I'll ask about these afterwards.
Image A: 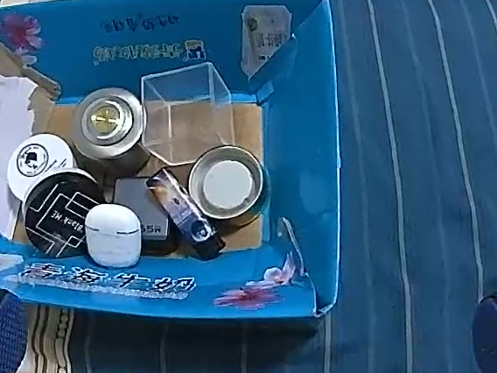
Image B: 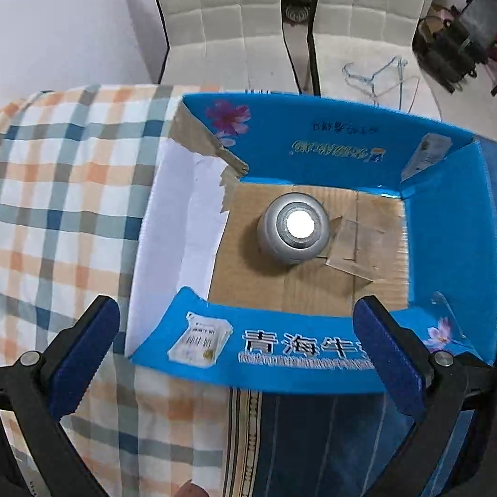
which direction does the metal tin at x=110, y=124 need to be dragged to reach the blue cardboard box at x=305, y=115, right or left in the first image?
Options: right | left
right
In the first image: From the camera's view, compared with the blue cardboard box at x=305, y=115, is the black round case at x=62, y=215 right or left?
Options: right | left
left
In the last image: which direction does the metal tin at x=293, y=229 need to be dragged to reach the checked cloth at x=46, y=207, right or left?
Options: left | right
left
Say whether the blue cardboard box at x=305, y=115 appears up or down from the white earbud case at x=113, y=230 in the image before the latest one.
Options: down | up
up
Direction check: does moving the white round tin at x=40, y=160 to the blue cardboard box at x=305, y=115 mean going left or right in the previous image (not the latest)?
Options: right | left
right
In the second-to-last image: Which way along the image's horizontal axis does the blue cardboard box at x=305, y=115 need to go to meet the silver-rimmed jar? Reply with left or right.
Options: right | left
left
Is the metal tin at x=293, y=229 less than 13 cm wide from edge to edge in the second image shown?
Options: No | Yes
Yes
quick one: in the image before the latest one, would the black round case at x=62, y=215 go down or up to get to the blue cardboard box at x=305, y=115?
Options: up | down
up
